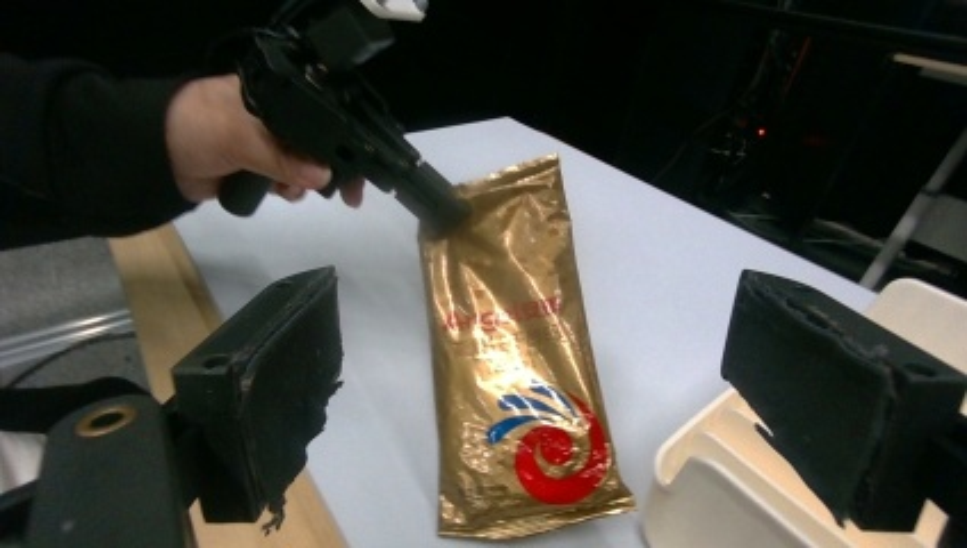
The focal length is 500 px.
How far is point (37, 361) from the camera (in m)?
1.068
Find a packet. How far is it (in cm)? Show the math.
Position in the image: (527, 464)
Edges: (435, 368), (586, 334)
Apparent span = √((586 - 435)² + (368 - 334)²) = 155 px
True span ≈ 8.6 cm
Distance = focal length · true span / apparent span = 500 · 8.6 / 155 = 27.7 cm
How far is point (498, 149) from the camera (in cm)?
66.6
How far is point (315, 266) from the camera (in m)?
0.418
